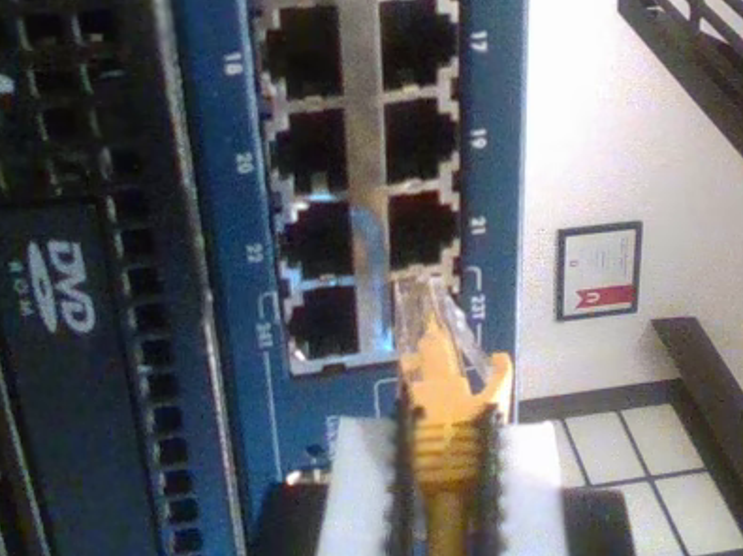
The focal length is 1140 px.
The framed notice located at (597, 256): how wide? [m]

0.258m

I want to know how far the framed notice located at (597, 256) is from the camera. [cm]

347.8cm

